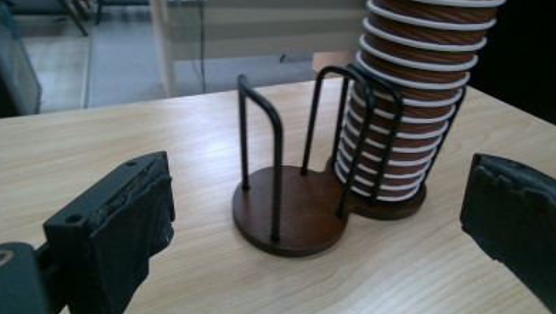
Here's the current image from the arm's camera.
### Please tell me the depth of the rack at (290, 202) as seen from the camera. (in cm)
28.2cm.

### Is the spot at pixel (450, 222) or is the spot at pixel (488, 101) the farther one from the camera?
The spot at pixel (488, 101).

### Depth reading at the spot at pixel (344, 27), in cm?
176.7cm.

